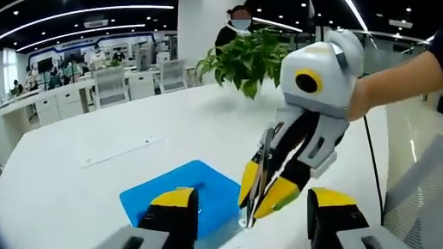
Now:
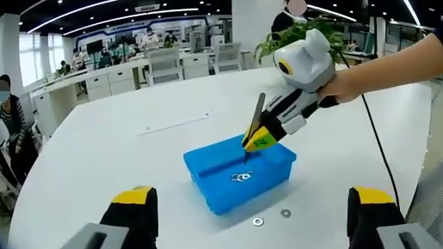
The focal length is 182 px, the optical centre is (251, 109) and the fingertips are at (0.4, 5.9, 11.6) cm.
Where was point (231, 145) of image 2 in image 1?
[175, 177]
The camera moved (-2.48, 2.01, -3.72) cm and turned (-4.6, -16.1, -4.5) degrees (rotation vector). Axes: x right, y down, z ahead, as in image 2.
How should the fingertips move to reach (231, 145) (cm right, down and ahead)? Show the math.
In image 1: (175, 177)
Lens distortion: too large to triangulate
Depth ≈ 35.7 cm
Right of the camera ≈ -3.9 cm
Down from the camera ≈ 7.3 cm
From the fingertips = (right, down, depth) - fingertips = (-3.9, 7.3, 35.7) - (0.4, 5.9, 11.6) = (-4.3, 1.4, 24.1) cm
Is that point where the fingertips would close? no
